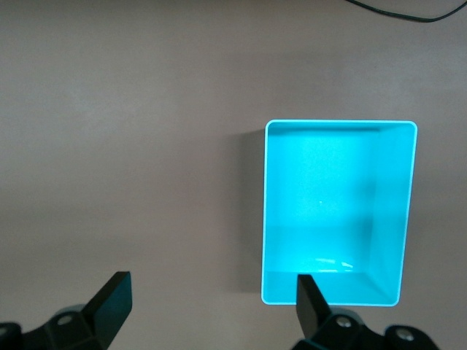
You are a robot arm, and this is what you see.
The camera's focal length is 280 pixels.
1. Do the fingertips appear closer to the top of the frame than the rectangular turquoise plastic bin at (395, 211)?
No.
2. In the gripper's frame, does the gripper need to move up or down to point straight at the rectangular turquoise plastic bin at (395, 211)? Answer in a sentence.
For pointing at the rectangular turquoise plastic bin at (395, 211), the required vertical shift in the gripper frame is down.
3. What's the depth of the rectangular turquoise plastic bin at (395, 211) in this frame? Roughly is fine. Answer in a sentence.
From the viewpoint of this photo, the rectangular turquoise plastic bin at (395, 211) is 493 mm away.
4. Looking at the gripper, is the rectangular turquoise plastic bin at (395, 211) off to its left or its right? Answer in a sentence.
With respect to the fingers, the rectangular turquoise plastic bin at (395, 211) is located on the right.
